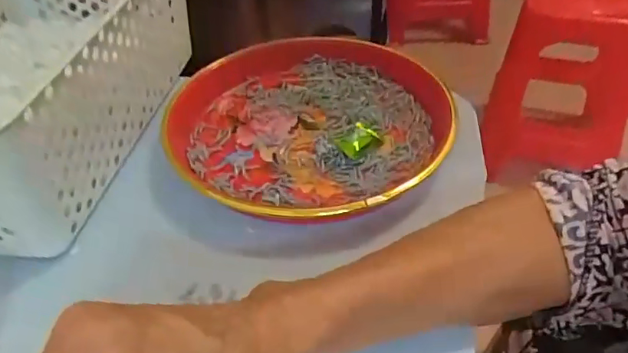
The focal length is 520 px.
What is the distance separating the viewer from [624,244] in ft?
0.923

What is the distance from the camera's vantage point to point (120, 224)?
36.3 centimetres

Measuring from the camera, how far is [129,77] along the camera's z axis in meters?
0.408

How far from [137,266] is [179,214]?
0.048 meters

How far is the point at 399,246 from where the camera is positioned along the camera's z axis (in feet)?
0.912

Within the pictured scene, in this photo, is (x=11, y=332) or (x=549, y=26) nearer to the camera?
(x=11, y=332)

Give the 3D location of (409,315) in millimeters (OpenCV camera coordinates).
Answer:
(47, 69, 256)

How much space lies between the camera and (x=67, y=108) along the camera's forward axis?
12.79 inches

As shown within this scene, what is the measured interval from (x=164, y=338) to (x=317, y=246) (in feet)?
0.536

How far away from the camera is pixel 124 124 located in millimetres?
405

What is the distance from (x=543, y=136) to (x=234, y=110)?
4.572 feet

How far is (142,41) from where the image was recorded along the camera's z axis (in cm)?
42.0

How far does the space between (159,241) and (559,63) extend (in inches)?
52.47

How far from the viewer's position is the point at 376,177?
37.9 centimetres

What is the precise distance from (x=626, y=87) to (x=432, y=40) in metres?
1.133

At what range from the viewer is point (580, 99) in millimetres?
1543

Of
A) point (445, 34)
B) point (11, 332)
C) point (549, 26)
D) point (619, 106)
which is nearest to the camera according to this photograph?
point (11, 332)

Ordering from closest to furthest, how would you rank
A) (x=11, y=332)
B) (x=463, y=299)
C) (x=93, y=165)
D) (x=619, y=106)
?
(x=463, y=299)
(x=11, y=332)
(x=93, y=165)
(x=619, y=106)

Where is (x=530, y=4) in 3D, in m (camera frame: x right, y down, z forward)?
(0.508, -0.405, 1.228)

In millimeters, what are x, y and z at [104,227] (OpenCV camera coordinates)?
(-143, 35, 360)

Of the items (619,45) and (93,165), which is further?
(619,45)

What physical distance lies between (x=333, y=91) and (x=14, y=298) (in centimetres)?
28.4

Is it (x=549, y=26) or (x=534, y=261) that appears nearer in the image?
(x=534, y=261)
